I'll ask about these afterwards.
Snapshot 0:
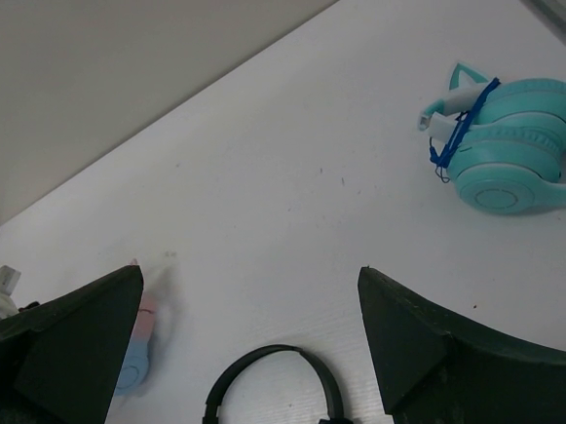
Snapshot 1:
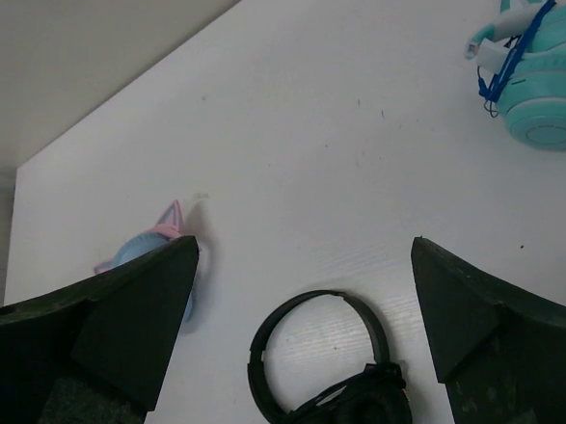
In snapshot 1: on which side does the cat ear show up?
left

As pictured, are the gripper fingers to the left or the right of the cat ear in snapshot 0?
left

